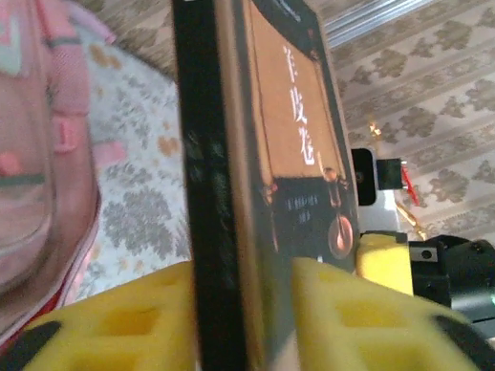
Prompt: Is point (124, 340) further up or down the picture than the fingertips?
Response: Point (124, 340) is further down in the picture.

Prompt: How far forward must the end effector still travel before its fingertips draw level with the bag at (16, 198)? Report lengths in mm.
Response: Still 151 mm.

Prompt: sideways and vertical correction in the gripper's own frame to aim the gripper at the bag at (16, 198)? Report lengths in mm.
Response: Go 162 mm to the left and 80 mm down.

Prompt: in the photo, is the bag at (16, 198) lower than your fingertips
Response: No.

